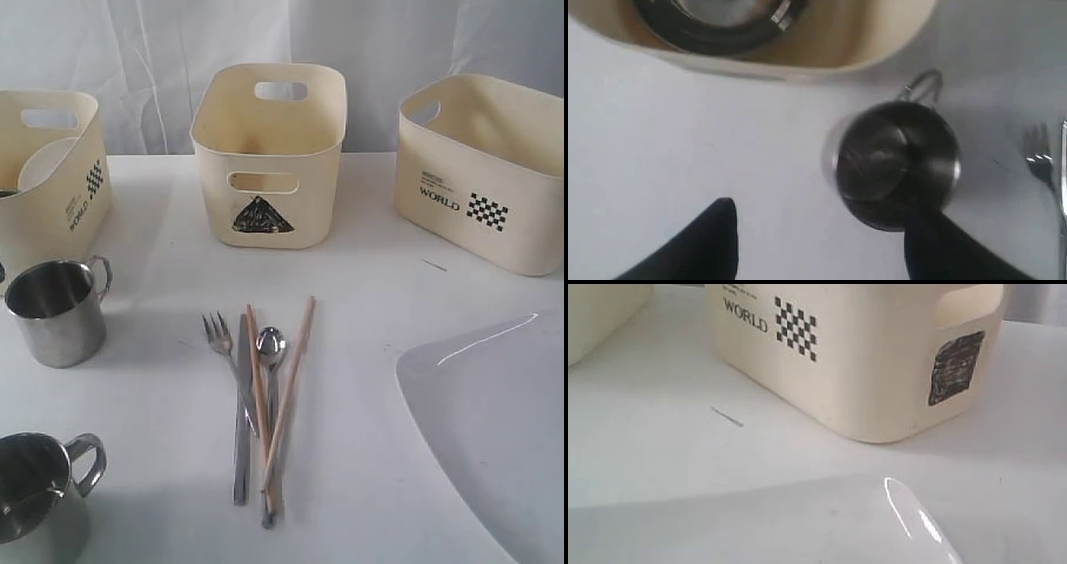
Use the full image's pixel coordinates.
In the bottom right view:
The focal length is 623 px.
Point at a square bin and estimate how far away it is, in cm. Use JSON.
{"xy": [860, 312], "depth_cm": 39.3}
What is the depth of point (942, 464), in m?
0.468
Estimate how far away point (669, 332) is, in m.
0.604
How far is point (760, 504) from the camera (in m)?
0.397
